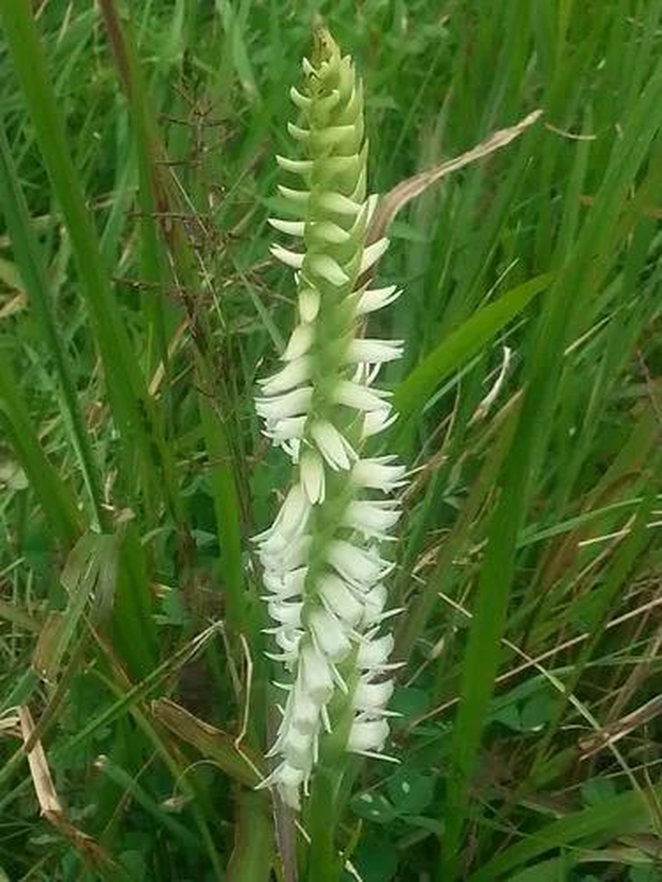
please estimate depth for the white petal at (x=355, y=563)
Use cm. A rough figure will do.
39 cm.
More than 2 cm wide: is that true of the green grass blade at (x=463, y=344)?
No.
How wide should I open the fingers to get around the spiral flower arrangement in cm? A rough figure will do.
2 cm.
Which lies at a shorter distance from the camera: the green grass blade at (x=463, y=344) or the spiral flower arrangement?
The spiral flower arrangement.
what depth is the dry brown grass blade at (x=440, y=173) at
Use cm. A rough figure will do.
49 cm.
